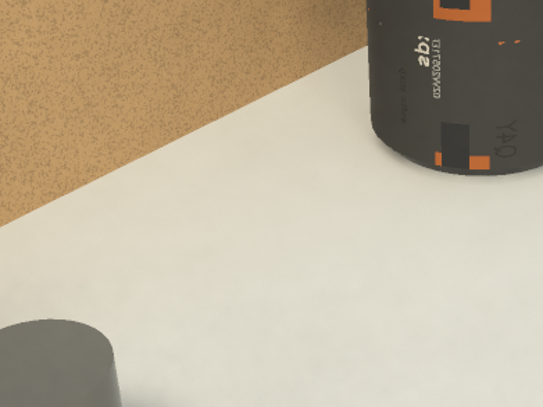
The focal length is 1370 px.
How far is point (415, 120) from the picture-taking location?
0.47 metres

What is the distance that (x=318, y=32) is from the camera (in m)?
0.56

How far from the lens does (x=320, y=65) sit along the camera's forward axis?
0.56m

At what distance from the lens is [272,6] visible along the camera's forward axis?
534 mm

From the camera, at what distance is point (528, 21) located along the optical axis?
1.456 feet

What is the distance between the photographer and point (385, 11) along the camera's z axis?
1.520 feet

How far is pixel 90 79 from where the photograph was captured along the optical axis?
480 mm

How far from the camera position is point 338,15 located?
0.56 meters
